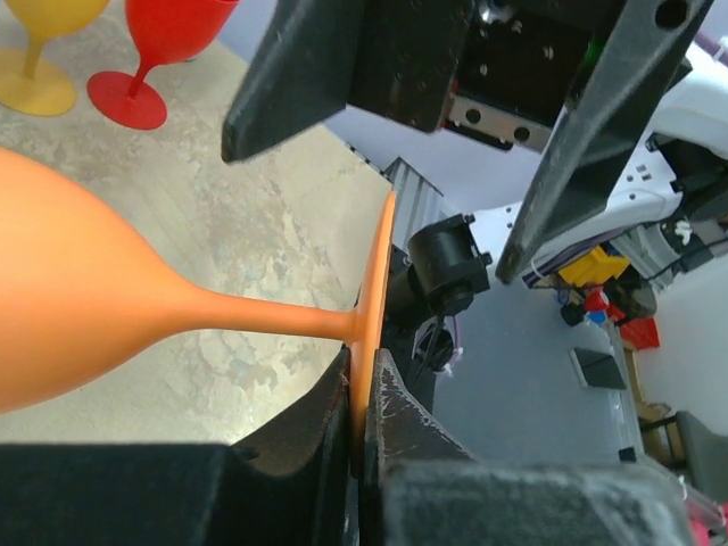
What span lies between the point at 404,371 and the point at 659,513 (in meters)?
0.521

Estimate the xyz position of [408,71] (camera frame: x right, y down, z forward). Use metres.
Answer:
(0.017, -0.075, 0.181)

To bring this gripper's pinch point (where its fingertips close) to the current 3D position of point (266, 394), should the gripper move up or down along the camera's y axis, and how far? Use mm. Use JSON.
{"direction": "down", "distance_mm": 81}

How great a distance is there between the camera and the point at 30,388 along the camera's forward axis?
12.3 centimetres

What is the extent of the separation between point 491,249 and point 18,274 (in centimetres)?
41.3

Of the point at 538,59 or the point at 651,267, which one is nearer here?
the point at 538,59

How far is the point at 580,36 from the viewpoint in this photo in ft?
0.535

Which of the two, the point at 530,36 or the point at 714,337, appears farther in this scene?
the point at 714,337

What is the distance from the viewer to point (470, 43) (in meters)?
0.178

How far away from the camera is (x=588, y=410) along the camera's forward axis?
2.456ft

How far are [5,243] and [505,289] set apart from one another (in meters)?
0.733

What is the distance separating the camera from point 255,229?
529 millimetres

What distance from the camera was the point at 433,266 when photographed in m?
0.479

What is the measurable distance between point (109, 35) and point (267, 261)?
299 mm

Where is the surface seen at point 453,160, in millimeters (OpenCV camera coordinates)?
(140, -175, 758)

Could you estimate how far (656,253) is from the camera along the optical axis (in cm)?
125.2

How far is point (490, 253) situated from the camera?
1.546 feet

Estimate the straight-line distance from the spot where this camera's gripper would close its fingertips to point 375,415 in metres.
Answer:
0.055

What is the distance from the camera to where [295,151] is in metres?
0.638

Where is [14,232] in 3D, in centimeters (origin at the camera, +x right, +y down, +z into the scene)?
(-7.9, -0.9, 11.5)

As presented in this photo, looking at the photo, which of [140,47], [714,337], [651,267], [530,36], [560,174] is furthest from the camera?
[714,337]

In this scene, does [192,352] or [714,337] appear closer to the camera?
[192,352]

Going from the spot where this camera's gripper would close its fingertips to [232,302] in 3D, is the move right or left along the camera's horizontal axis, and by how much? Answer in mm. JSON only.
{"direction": "left", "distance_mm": 36}

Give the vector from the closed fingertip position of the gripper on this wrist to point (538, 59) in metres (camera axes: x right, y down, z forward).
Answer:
(0.062, -0.104, 0.025)

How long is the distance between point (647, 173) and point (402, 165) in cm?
40.2

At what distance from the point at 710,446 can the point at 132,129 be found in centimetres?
242.7

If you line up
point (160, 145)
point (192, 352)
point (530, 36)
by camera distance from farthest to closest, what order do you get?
point (160, 145)
point (192, 352)
point (530, 36)
